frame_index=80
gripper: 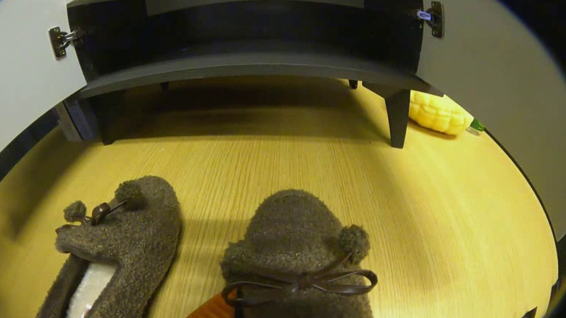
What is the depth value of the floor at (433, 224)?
Roughly 20.0 cm
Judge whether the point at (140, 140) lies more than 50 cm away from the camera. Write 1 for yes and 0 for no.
0
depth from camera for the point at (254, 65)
Roughly 21.9 cm
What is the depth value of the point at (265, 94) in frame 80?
Roughly 43.2 cm
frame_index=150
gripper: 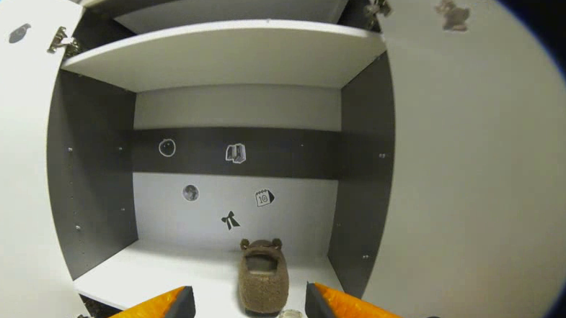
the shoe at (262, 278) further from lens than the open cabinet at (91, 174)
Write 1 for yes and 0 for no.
0
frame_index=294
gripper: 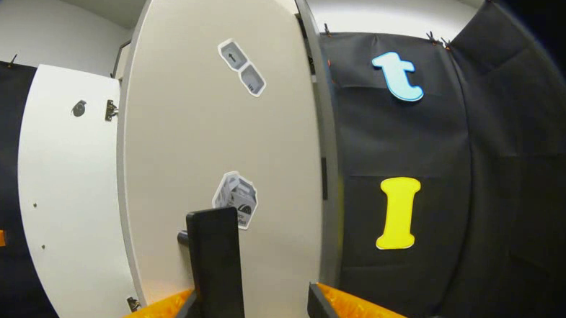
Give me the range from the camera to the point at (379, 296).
Roughly 75.0 cm
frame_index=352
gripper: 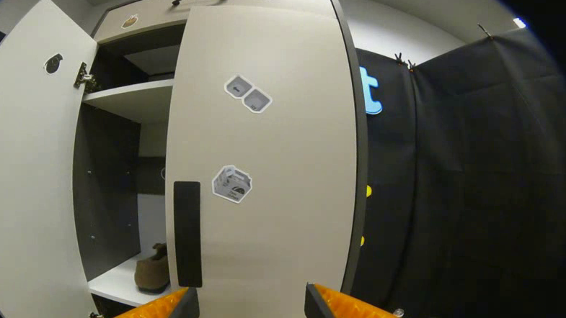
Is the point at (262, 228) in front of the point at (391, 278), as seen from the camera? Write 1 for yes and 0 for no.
1
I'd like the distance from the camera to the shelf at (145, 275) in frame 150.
Roughly 33.1 cm
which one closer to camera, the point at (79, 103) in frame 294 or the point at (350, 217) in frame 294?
The point at (79, 103) in frame 294
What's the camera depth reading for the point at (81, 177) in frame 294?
Roughly 35.9 cm
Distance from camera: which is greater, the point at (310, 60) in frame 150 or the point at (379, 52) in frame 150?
The point at (310, 60) in frame 150
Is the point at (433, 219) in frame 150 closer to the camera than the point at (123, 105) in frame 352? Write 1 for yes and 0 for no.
1
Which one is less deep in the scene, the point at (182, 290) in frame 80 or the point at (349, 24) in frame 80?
The point at (182, 290) in frame 80
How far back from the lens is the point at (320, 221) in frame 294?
Roughly 27.5 cm
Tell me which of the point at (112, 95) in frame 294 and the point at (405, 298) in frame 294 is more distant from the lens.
The point at (405, 298) in frame 294
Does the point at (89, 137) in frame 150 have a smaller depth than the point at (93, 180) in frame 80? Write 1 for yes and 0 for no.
0
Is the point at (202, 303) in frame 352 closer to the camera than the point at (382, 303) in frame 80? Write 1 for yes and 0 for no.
0
